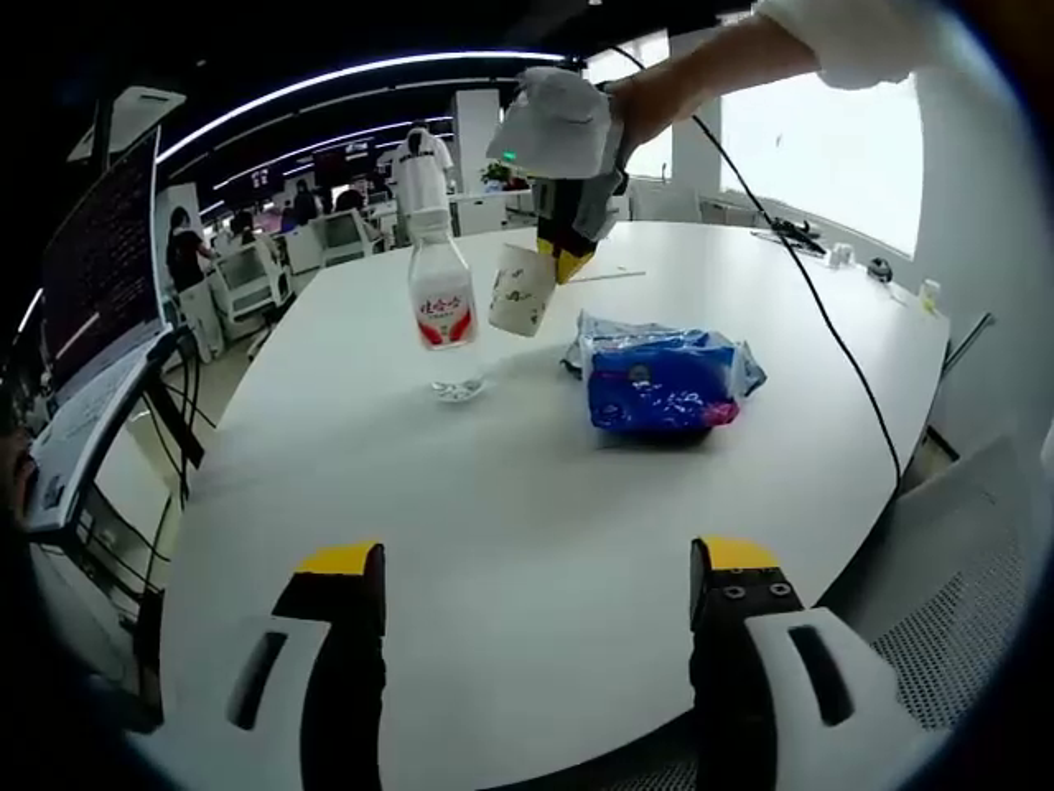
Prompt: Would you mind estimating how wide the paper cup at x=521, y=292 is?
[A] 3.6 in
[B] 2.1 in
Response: [B] 2.1 in

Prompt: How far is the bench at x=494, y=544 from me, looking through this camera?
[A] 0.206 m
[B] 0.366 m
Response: [A] 0.206 m

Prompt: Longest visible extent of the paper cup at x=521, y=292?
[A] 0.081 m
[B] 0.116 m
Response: [A] 0.081 m

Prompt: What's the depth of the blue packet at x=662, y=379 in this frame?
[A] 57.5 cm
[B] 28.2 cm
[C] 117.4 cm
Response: [B] 28.2 cm

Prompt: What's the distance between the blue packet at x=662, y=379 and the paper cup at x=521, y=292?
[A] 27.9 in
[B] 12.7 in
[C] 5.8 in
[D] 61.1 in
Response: [C] 5.8 in

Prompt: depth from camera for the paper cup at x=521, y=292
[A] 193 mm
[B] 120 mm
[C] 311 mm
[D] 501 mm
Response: [C] 311 mm

